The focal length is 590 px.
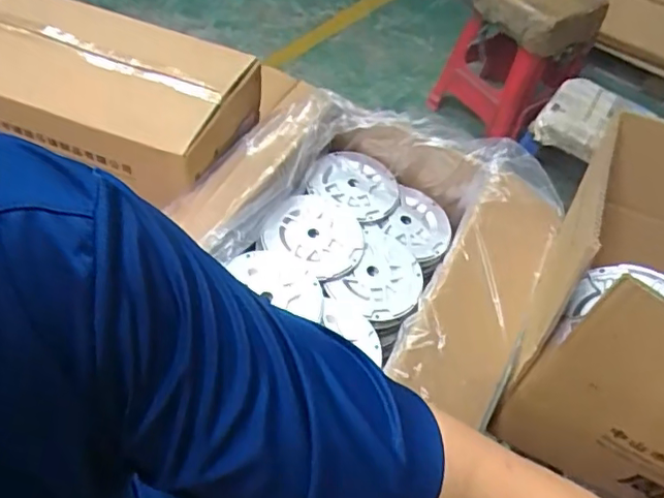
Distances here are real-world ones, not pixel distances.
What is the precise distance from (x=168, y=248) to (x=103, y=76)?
747 mm

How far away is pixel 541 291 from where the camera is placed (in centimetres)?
79.3

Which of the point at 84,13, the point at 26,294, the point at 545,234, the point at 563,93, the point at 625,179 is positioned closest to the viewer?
the point at 26,294

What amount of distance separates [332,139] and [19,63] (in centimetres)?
48.6

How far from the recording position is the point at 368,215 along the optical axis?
853 mm

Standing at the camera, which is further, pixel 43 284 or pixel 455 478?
pixel 455 478

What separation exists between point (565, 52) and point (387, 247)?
3.752 ft

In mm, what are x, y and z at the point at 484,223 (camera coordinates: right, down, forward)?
(196, -32, 776)

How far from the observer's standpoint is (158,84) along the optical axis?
33.22 inches

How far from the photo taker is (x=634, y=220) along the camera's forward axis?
0.742 metres

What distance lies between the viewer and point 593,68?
2108mm

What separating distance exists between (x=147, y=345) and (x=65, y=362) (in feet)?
0.094

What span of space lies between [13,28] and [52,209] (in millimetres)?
846

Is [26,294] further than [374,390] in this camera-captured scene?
No

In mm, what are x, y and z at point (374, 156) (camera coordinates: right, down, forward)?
(65, -142, 919)

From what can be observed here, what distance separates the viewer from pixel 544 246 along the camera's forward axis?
0.781 metres

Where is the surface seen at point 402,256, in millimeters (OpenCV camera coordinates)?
(95, 11, 818)

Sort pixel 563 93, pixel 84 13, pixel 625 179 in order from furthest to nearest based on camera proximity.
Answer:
pixel 563 93 → pixel 84 13 → pixel 625 179

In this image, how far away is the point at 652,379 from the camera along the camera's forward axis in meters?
0.542

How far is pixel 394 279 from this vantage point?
2.587 ft

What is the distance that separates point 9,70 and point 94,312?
2.704ft

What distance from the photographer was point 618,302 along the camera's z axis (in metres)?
0.515

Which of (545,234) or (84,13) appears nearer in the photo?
(545,234)
